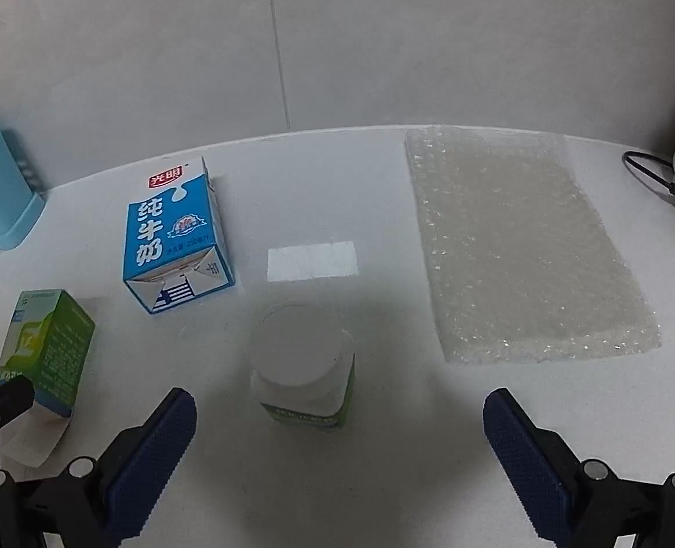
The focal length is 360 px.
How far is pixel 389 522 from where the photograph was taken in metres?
0.143

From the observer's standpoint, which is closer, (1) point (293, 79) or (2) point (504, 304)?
(2) point (504, 304)

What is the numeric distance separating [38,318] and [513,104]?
1.497 feet

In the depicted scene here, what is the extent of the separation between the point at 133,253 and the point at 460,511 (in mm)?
241

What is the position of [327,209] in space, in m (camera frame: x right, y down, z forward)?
(-0.008, -0.050, 0.274)

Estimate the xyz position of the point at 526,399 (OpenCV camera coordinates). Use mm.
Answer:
(109, 71, 176)

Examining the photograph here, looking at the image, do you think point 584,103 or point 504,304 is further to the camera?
point 584,103

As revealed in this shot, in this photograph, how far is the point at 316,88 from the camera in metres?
0.306

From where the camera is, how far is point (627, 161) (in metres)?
0.322

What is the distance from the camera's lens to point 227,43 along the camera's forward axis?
258 millimetres

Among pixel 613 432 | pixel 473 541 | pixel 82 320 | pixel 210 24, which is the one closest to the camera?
pixel 473 541

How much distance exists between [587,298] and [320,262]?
194 mm

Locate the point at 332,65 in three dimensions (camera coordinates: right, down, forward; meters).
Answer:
(-0.005, -0.191, 0.287)

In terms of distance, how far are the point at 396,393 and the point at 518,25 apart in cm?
33.6

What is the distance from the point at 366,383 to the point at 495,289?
0.106 m

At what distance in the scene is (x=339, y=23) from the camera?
25.4cm

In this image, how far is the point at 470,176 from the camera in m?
0.289

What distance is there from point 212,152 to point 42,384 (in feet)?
0.883

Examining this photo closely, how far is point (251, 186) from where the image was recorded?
29.9 centimetres

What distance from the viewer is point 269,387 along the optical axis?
0.127 m

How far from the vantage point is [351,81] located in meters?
0.302

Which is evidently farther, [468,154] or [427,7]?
[468,154]

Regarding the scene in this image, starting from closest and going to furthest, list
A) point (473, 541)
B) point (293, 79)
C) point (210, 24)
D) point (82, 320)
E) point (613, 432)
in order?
point (473, 541) < point (613, 432) < point (82, 320) < point (210, 24) < point (293, 79)
